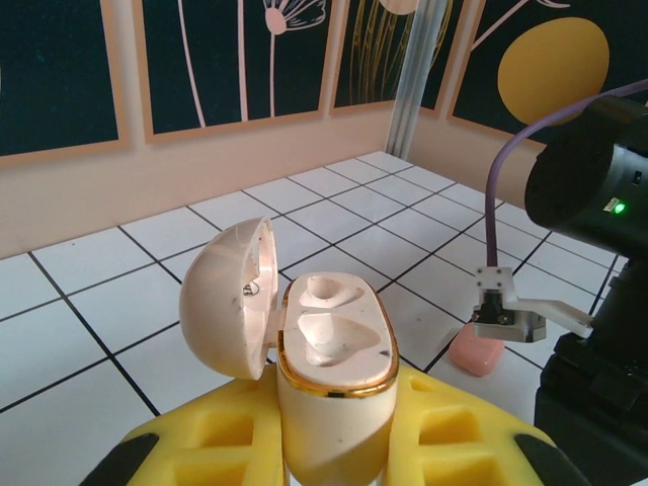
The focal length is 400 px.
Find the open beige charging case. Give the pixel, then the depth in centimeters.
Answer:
(335, 338), 8.1 centimeters

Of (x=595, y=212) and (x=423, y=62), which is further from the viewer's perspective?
(x=423, y=62)

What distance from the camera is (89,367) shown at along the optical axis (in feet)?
1.093

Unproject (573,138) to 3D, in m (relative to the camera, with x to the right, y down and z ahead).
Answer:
(0.130, -0.055, 0.206)

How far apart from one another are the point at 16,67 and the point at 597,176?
0.471m

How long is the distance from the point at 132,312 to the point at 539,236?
61.2cm

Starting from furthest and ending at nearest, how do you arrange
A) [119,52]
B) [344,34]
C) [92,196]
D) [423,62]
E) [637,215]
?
[423,62] → [344,34] → [92,196] → [119,52] → [637,215]

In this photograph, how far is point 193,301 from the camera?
70 mm

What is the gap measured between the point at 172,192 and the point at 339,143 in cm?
36.6

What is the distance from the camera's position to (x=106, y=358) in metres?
0.342

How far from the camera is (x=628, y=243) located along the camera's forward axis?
0.633 feet

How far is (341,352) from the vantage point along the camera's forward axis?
0.077 meters

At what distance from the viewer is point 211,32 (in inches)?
19.43

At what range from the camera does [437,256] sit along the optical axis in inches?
22.06

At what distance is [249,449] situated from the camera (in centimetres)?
6.0

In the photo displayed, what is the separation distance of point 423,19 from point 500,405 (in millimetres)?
745

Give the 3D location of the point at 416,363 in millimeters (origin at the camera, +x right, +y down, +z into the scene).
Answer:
(91, 115, 386)

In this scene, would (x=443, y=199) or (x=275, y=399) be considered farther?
(x=443, y=199)
